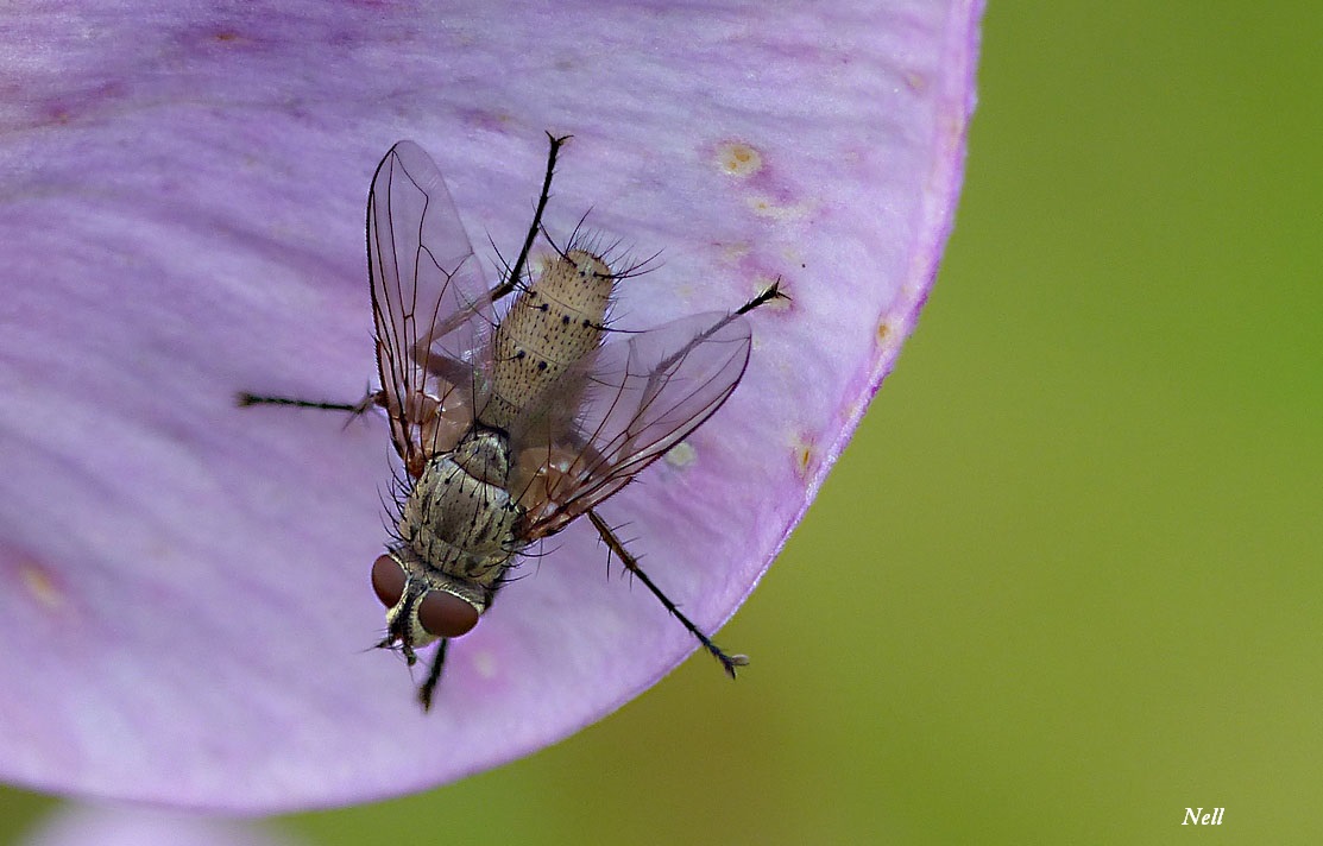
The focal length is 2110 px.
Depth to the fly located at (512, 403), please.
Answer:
4.3 centimetres
